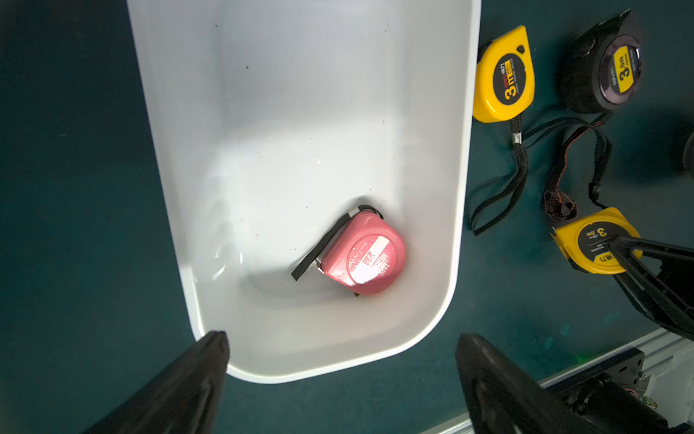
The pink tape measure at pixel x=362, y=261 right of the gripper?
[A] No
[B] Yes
B
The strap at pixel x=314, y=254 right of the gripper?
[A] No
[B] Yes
A
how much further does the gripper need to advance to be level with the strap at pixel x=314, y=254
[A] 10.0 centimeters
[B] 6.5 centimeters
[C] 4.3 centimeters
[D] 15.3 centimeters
A
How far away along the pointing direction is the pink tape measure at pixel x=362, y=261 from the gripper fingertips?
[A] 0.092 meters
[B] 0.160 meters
A
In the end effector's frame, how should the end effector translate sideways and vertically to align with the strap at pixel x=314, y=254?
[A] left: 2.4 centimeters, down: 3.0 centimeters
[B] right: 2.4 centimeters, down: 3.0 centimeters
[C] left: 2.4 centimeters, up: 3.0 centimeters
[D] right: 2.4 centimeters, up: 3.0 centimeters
A
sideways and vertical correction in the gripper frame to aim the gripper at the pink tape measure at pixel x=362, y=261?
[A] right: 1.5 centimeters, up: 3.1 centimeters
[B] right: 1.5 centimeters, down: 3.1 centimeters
B
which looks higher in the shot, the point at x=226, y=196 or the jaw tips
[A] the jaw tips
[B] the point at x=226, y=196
B
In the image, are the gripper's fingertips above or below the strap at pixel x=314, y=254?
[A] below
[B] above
A
